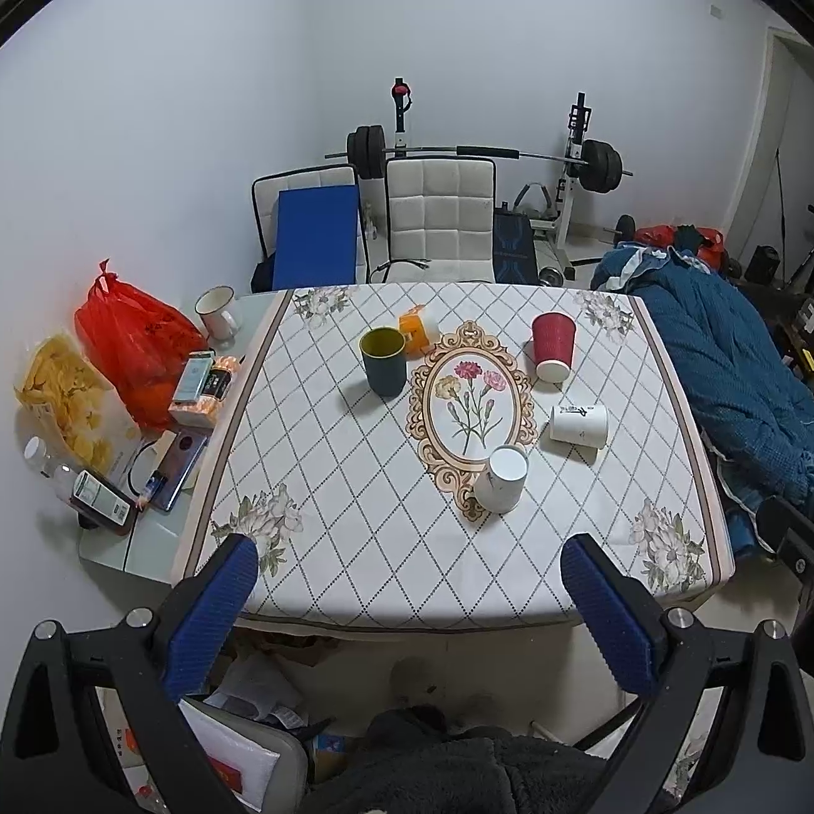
(1) How wide is the dark green cup at (383, 362), for grasping purposes? Round it.
Solution: 7 cm
(2) Tell me how far into the scene the dark green cup at (383, 362) sits, measured from the camera. Round it.
Solution: 58 cm
(3) When you look at this photo, can you tell me which of the two, the orange cup at (416, 329) or the blue quilt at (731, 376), is positioned farther away from the camera that took it?
Solution: the blue quilt
(4) which of the red paper cup at (553, 346) and the white paper cup at (502, 479) does the camera see from farther away
Solution: the red paper cup
(5) Let me know the depth of the diamond-pattern cloth. Round it.
Solution: 56 cm
